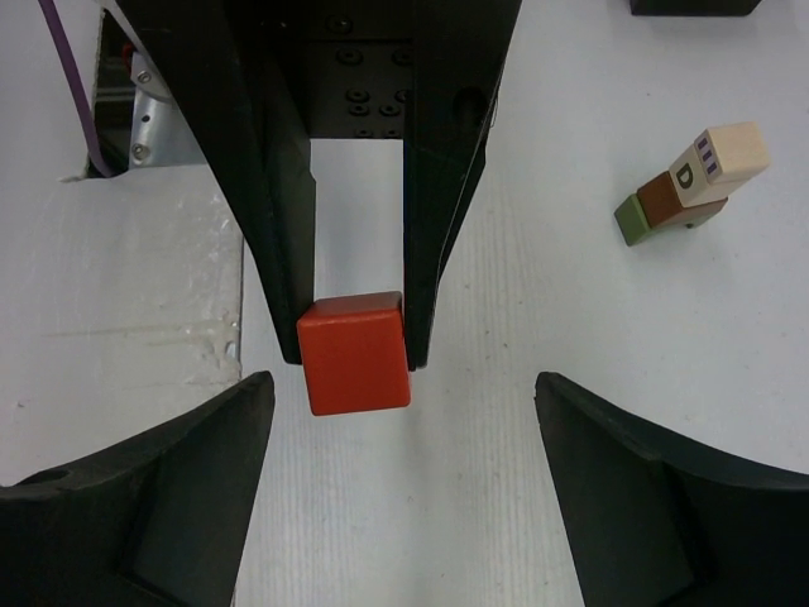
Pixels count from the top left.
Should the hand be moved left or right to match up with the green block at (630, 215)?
Hmm, right.
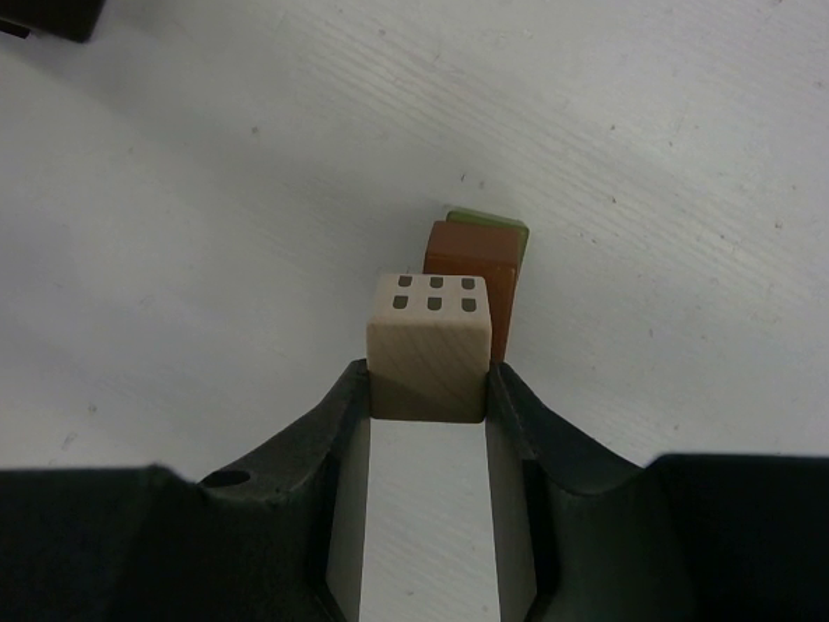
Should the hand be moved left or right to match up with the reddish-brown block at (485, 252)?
Hmm, right.
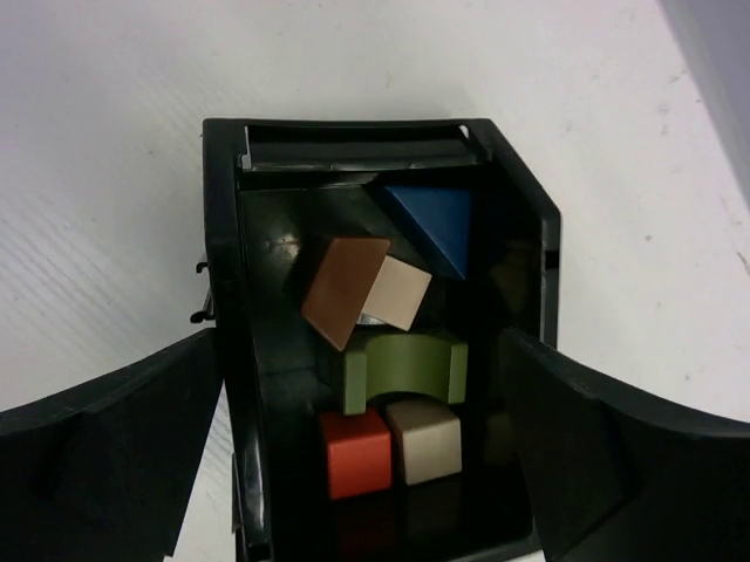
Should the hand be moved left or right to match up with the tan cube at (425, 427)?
Hmm, right.
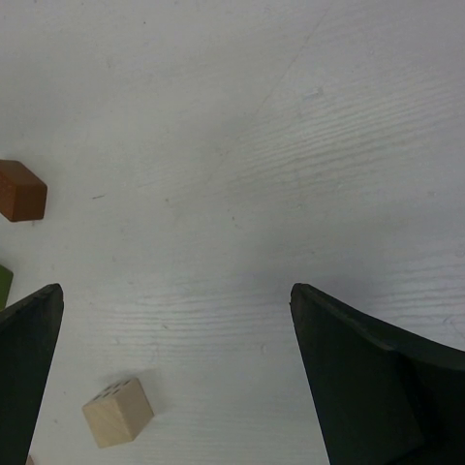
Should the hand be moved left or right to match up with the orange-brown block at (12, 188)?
Hmm, left.
